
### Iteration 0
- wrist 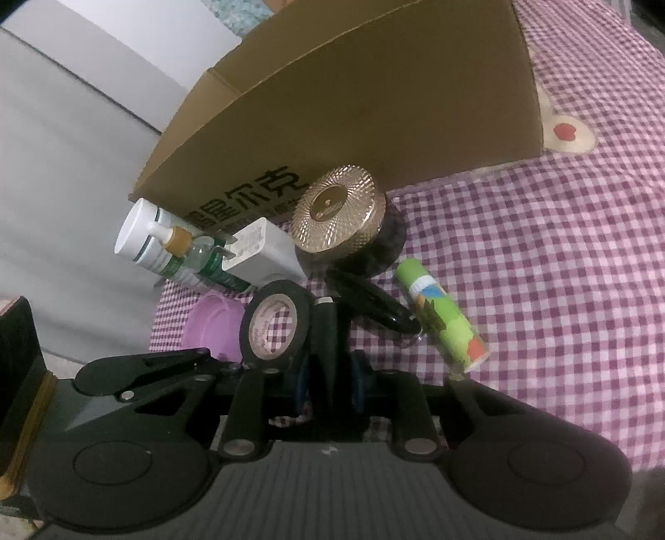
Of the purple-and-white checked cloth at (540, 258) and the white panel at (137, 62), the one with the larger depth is the white panel.

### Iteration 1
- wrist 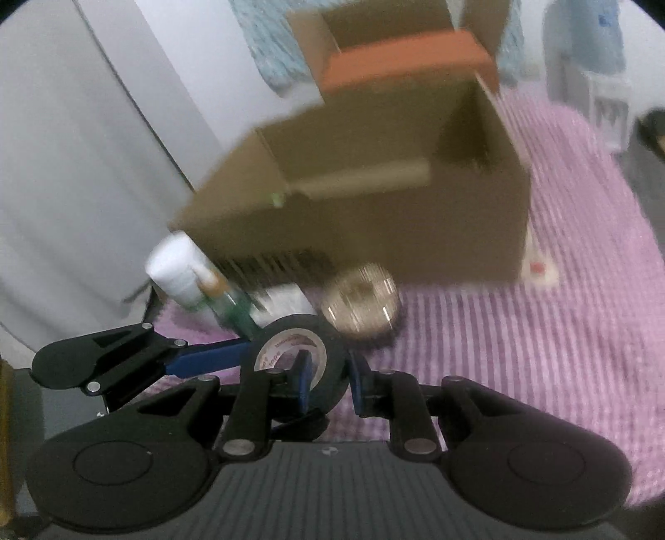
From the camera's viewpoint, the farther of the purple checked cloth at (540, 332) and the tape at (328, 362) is the purple checked cloth.
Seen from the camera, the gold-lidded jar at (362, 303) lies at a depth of 204mm.
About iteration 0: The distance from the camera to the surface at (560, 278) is 116mm.
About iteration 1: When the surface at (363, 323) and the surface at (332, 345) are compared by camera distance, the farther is the surface at (363, 323).
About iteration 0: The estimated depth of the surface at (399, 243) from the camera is 174mm.
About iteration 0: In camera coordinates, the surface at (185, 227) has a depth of 236mm.
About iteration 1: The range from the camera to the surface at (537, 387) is 158mm.
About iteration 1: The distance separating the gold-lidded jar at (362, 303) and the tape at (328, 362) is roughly 74mm.
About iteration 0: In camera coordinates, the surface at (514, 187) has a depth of 144mm.
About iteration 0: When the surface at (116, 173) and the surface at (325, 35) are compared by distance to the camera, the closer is the surface at (325, 35).
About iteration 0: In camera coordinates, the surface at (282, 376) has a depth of 98mm.
